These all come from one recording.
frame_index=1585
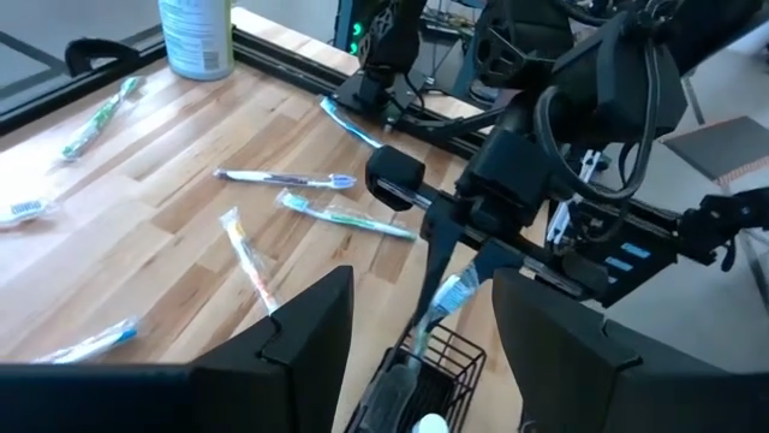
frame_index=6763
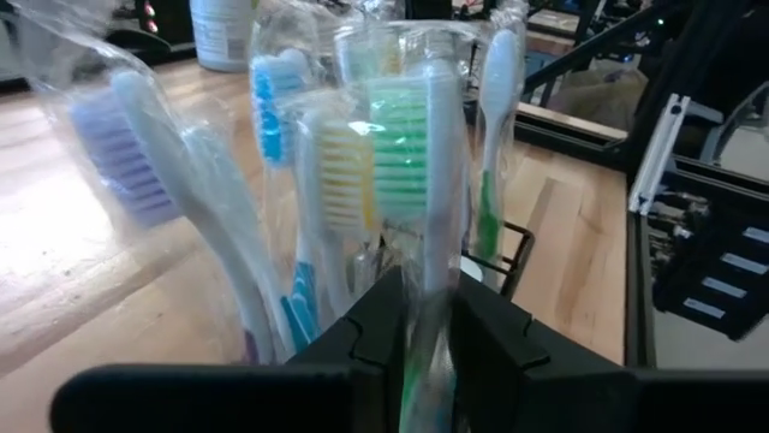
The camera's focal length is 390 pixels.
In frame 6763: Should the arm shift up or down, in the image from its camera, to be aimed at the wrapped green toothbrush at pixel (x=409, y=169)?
Shift up.
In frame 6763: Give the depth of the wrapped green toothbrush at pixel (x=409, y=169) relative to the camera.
Roughly 3.2 inches from the viewpoint.
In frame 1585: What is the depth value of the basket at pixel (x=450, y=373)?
I'd estimate 17.1 inches.
